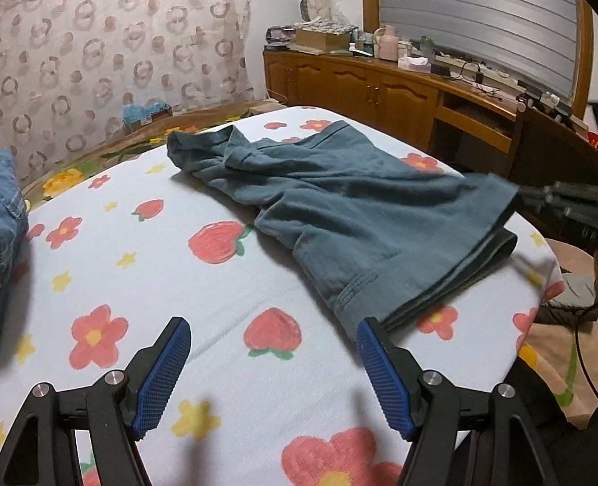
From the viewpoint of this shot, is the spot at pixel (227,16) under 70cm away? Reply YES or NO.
NO
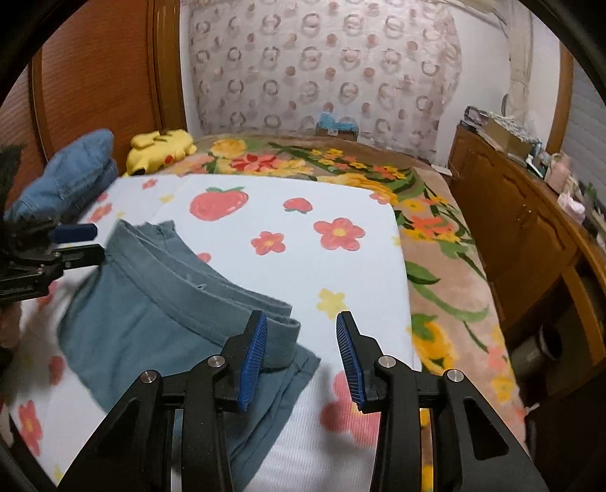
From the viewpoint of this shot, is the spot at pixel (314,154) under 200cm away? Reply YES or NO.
YES
